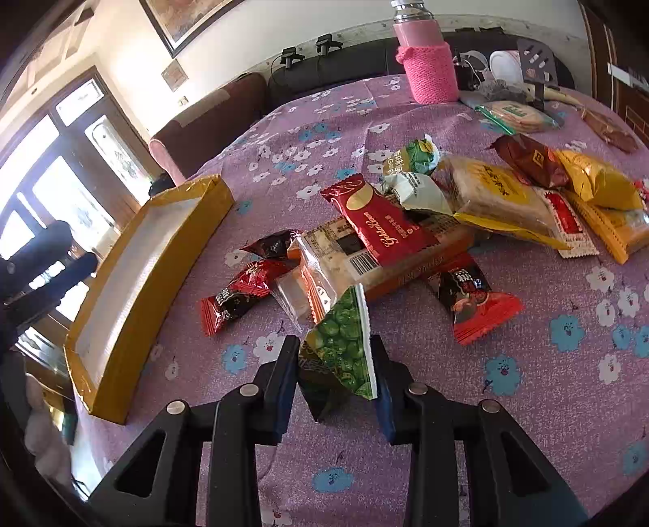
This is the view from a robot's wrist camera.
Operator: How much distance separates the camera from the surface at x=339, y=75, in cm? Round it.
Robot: 105 cm
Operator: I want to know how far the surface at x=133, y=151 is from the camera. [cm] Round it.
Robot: 207 cm
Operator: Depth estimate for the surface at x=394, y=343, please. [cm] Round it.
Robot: 13 cm
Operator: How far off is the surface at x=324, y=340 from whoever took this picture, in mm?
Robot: 99 mm
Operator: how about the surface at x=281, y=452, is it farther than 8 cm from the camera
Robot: Yep
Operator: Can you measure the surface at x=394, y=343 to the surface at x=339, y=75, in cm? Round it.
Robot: 149 cm
